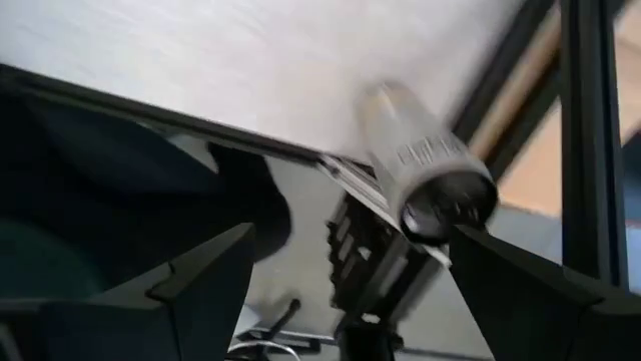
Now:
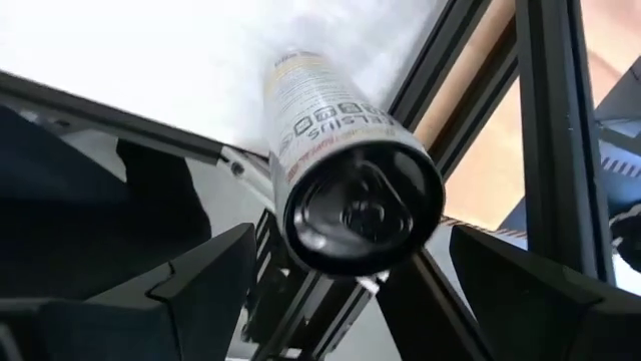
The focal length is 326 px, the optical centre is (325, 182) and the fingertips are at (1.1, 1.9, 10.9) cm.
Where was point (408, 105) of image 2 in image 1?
[469, 123]
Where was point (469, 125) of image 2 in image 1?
[516, 142]
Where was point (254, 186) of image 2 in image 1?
[349, 184]
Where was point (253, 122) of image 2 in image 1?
[348, 138]
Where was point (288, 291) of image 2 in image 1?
[369, 268]
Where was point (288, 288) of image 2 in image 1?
[369, 265]
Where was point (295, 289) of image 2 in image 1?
[375, 266]
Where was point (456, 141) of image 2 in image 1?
[506, 154]
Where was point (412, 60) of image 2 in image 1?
[472, 84]
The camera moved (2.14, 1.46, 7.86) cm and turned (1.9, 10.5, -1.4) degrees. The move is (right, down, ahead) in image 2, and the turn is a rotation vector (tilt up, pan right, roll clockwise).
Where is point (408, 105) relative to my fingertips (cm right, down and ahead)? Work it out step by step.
Same point in image 1: (469, 123)
Lens distortion: small
Without the rotation = (469, 123) rotated by (-1.9, -10.5, 1.4) degrees = (403, 140)
Shift in y = 140 − 105 = 35 px
Pixels from centre = 140 − 182 = -42 px
Depth = (focal length × move down − pixels from centre × move ahead) ÷ shift = (326 × 1.46 − (-42) × 7.86) ÷ 35 = (475.96 − (-330.12)) ÷ 35 = 806.08 ÷ 35 = 23.0 cm
Right of the camera = (x − centre x) × depth ÷ focal length = (408 − 325) × 23.0 ÷ 326 = 5.9 cm
Down from the camera = (y − centre y) × depth ÷ focal length = (105 − 182) × 23.0 ÷ 326 = -5.4 cm
From the fingertips = (right, down, depth) − fingertips = (5.9, -5.4, 23.0) − (1.1, 1.9, 10.9) = (4.8, -7.3, 12.1) cm
Between the fingers? no
